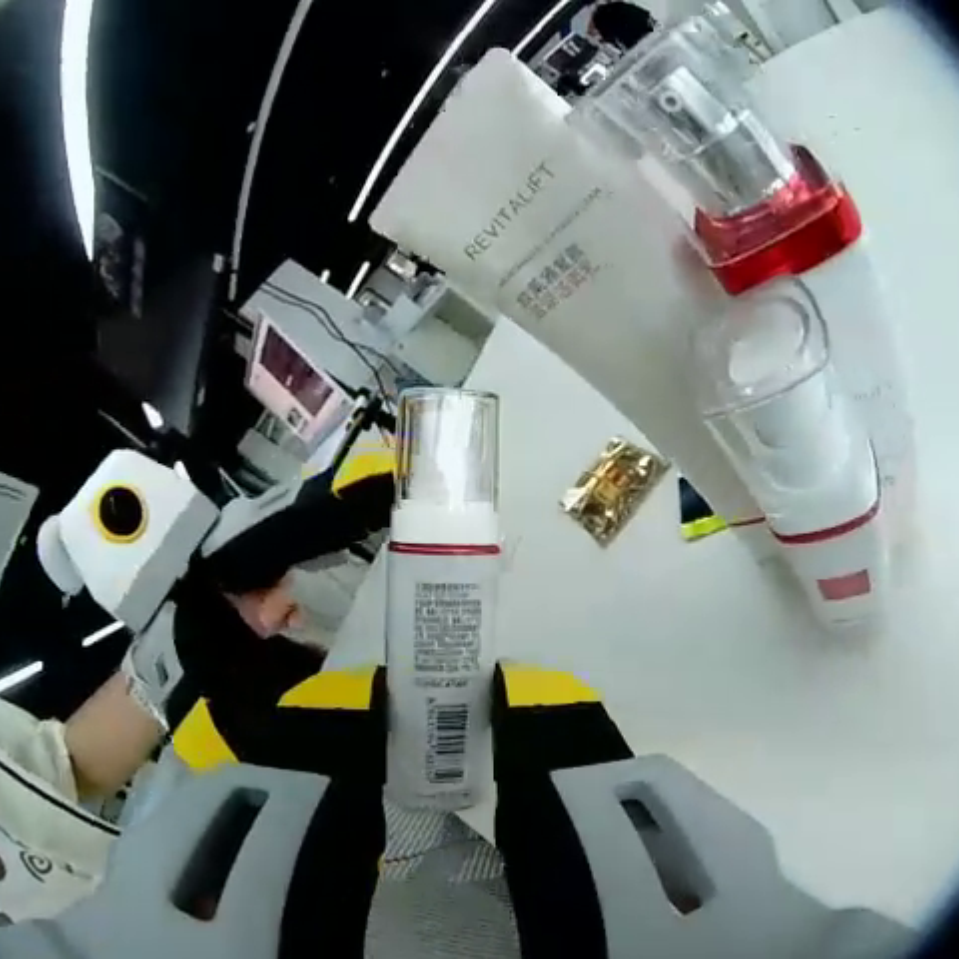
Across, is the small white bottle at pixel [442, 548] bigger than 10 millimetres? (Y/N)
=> Y
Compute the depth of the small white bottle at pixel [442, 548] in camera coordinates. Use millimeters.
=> 102
